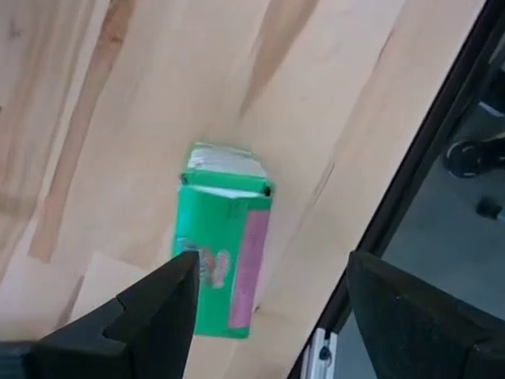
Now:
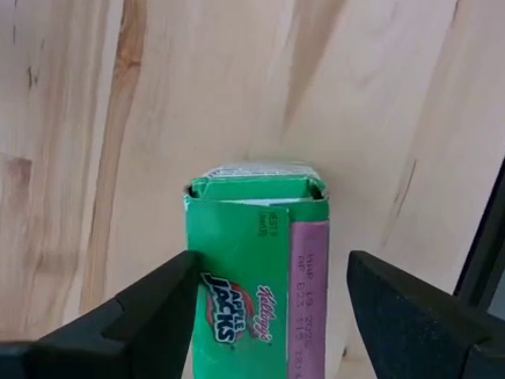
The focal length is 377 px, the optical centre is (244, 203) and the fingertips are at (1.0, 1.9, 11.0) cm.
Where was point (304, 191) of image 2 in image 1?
[261, 189]
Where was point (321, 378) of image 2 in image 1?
[249, 314]
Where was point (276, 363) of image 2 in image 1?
[223, 302]
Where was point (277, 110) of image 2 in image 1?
[235, 103]
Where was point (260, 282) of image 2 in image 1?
[221, 248]
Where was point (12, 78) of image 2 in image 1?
out of view
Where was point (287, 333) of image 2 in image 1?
[233, 283]
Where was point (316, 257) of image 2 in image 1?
[259, 235]
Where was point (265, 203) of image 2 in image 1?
[234, 196]
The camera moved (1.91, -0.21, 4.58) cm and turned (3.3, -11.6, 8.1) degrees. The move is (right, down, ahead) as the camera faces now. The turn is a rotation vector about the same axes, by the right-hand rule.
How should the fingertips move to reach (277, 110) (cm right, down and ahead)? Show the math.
Match in image 1: (235, 103)
Lens distortion: small
Corrected for the turn = (235, 103) rotated by (-3.3, 11.6, -8.1) degrees = (299, 122)
Parallax in x = 299 − 277 = 22 px
Pixels from centre = 299 − 244 = 55 px
Depth = (focal length × move right − pixels from centre × move ahead) ÷ parallax = (377 × 1.91 − 55 × 4.58) ÷ 22 = (720.07 − 251.9) ÷ 22 = 468.17 ÷ 22 = 21.3 cm
Right of the camera = (x − centre x) × depth ÷ focal length = (277 − 244) × 21.3 ÷ 377 = 1.9 cm
Down from the camera = (y − centre y) × depth ÷ focal length = (110 − 203) × 21.3 ÷ 377 = -5.3 cm
Offset = (right, down, depth) − fingertips = (1.9, -5.3, 21.3) − (1.0, 1.9, 11.0) = (0.9, -7.2, 10.3) cm
Between the fingers? no
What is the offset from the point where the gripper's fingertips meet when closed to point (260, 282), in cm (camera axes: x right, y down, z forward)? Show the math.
Match in image 1: (221, 248)
Lens distortion: small
Corrected for the turn = (221, 248) rotated by (-3.3, 11.6, -8.1) degrees = (306, 268)
Parallax in x = 306 − 260 = 46 px
Pixels from centre = 306 − 244 = 62 px
Depth = (focal length × move right − pixels from centre × move ahead) ÷ parallax = (377 × 1.91 − 62 × 4.58) ÷ 46 = (720.07 − 283.96) ÷ 46 = 436.11 ÷ 46 = 9.5 cm
Right of the camera = (x − centre x) × depth ÷ focal length = (260 − 244) × 9.5 ÷ 377 = 0.4 cm
Down from the camera = (y − centre y) × depth ÷ focal length = (282 − 203) × 9.5 ÷ 377 = 2.0 cm
Offset = (right, down, depth) − fingertips = (0.4, 2.0, 9.5) − (1.0, 1.9, 11.0) = (-0.6, 0.1, -1.5) cm
Between the fingers? yes
